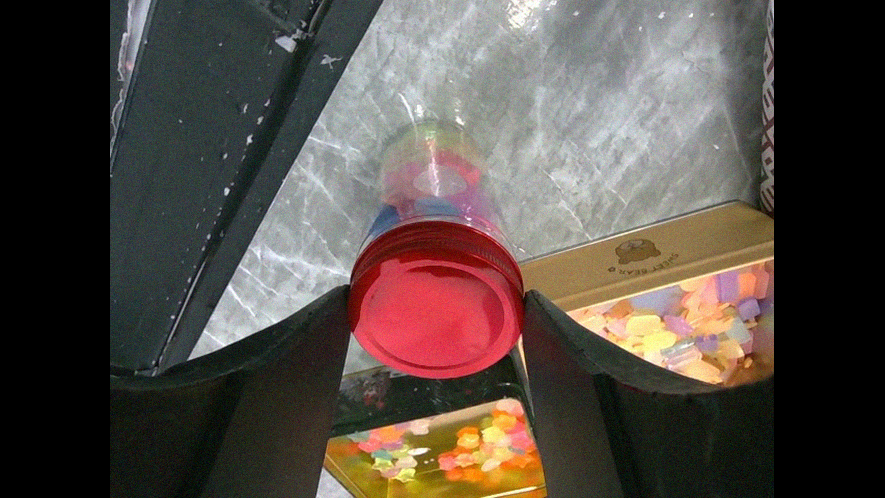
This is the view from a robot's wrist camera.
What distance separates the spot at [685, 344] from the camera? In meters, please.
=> Approximately 0.324 m.
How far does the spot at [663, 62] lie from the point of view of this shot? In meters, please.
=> About 0.218 m.
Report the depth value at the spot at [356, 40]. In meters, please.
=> Roughly 0.206 m from the viewpoint.
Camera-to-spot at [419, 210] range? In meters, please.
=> Roughly 0.149 m from the viewpoint.
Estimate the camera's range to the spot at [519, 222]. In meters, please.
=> Maybe 0.270 m.
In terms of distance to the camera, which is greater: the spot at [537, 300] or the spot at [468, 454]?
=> The spot at [468, 454] is deeper.
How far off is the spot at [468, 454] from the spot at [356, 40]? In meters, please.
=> Best guess: 0.378 m.
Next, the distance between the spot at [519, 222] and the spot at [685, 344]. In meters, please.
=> Best guess: 0.179 m.
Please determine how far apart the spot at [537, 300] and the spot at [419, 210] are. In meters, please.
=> The distance is about 0.053 m.
